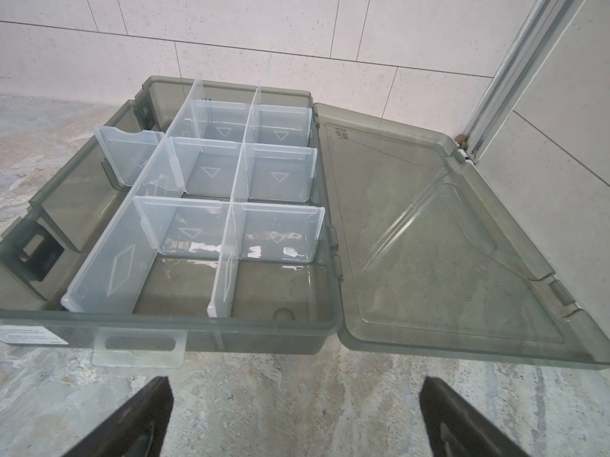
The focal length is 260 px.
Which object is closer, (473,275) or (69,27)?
(473,275)

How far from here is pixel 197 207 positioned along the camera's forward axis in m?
0.179

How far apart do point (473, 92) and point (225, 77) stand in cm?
37.4

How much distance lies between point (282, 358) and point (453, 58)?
43.8 cm

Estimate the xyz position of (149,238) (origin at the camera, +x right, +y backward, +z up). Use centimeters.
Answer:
(-12.3, -19.6, -0.8)

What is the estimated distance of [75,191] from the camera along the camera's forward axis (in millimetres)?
193

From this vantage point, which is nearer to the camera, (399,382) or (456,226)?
(399,382)

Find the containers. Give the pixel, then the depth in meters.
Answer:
[209, 174], 0.240 meters

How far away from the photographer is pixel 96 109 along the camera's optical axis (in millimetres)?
354

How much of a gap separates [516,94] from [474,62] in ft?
0.236

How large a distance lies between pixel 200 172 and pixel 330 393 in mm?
201

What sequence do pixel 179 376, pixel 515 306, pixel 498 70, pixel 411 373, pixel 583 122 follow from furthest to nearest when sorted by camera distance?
pixel 498 70
pixel 583 122
pixel 515 306
pixel 411 373
pixel 179 376

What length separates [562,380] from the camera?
179mm

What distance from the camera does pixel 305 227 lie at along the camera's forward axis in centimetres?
19.4

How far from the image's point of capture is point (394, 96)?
1.360 feet

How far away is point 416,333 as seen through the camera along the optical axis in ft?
0.609

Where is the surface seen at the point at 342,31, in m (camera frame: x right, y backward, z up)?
(0.049, -0.360, 0.245)

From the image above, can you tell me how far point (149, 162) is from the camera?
19.6cm

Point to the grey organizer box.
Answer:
(139, 316)
